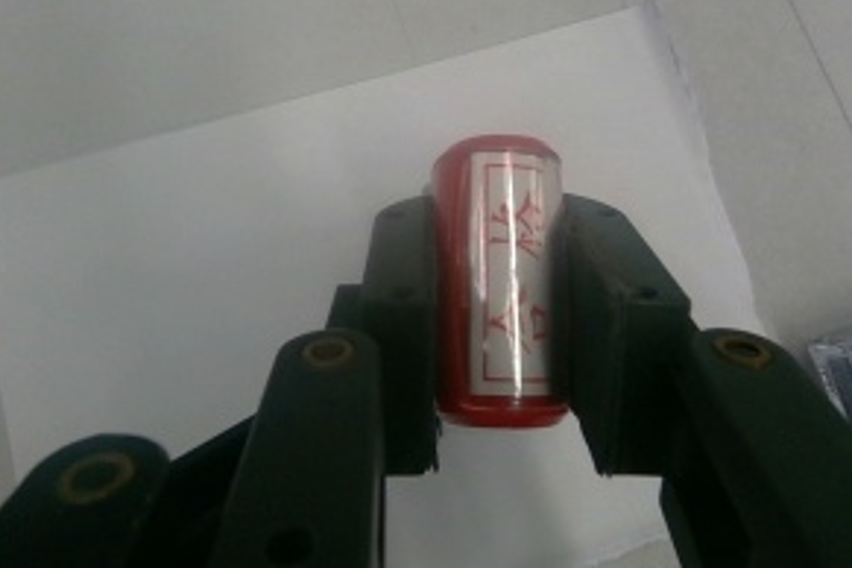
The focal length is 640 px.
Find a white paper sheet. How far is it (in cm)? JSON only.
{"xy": [174, 244], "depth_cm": 13.3}
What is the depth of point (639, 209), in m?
0.137
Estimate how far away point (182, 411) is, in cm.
12.5
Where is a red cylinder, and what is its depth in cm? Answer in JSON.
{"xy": [496, 171], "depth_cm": 9.4}
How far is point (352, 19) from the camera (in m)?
0.147
